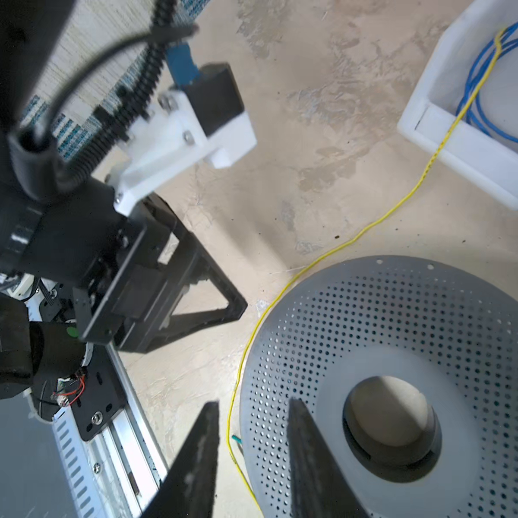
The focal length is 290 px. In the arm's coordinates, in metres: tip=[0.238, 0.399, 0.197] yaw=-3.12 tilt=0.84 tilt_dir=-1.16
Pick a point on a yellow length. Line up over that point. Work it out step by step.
Yellow length: at (498, 38)
Going straight down, the gripper lands at: (318, 384)
Gap right in the picture ≈ 0.152 m
Gap up in the picture ≈ 0.235 m
Picture right, in the arm's axes = (cos(yaw), sin(yaw)) = (cos(-3.12), sin(-3.12)) = (-1.000, -0.022)
Picture up, in the arm's axes = (-sin(yaw), cos(yaw)) = (0.022, -1.000)
Move = gap right × picture right + gap up × picture up = 0.152 × (-1.000, -0.022) + 0.235 × (0.022, -1.000) = (-0.147, -0.238) m
Goal = tip + move = (0.238, 0.399) + (-0.147, -0.238) = (0.091, 0.161) m
Distance to move = √((-0.147)² + (-0.238)²) = 0.280 m
Already lined up (within 0.02 m)? 0.280 ≥ 0.02, so no
